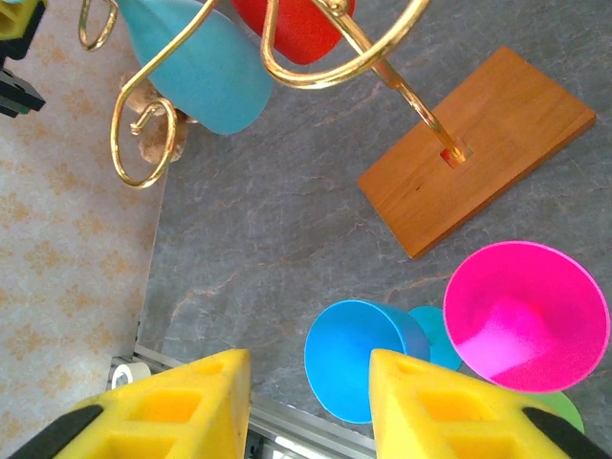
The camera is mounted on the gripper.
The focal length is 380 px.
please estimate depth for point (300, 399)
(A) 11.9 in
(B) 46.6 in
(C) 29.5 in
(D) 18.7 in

D

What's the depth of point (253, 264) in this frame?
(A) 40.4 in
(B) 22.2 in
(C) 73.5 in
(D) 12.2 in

B

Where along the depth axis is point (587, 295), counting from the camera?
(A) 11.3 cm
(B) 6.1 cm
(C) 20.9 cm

C

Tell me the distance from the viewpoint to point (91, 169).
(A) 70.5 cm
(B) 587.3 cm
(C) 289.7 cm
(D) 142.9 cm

A

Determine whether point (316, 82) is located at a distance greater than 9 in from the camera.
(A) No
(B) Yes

A

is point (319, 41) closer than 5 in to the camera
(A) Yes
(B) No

B

